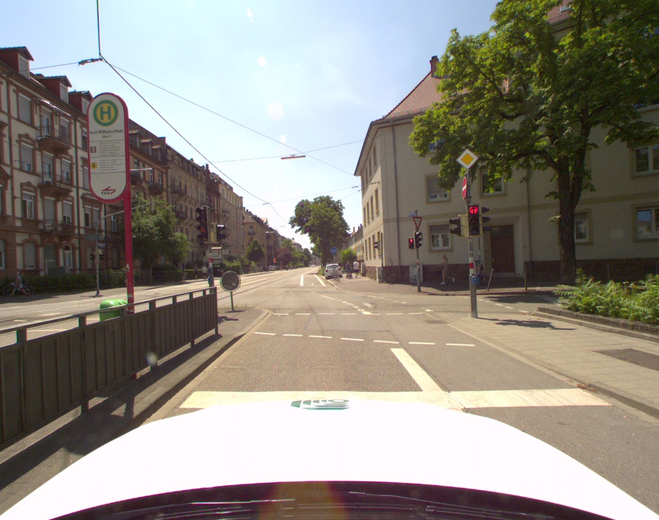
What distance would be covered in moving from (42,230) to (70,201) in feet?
14.9

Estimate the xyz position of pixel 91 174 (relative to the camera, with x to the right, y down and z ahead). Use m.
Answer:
(-3.07, -1.08, 4.49)

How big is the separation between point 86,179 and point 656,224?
22.7 meters

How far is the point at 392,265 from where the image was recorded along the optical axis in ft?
76.5

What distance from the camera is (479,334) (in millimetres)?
7633

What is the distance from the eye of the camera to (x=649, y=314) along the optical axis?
22.2 feet

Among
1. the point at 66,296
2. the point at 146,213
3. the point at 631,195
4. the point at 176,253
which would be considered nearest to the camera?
the point at 631,195

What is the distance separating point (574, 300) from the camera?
8.65 metres

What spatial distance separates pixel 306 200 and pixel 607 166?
167 ft

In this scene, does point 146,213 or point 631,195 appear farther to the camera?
point 146,213

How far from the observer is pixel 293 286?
2538 cm

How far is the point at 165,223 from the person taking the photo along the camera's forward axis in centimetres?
3656

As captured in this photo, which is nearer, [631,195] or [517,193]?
[631,195]

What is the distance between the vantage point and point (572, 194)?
53.2 ft

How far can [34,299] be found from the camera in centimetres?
2106

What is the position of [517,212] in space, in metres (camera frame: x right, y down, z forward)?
(10.46, -2.62, 20.52)

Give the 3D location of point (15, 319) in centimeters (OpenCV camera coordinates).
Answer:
(-1034, 192, 1132)

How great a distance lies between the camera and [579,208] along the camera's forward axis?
19097 millimetres

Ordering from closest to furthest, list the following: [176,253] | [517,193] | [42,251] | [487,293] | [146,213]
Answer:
1. [487,293]
2. [517,193]
3. [42,251]
4. [176,253]
5. [146,213]

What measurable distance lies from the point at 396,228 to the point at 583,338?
16.8m

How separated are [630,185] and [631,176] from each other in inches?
16.4

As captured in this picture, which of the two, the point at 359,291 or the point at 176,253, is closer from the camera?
the point at 359,291

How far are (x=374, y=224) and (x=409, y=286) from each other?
8.33 meters
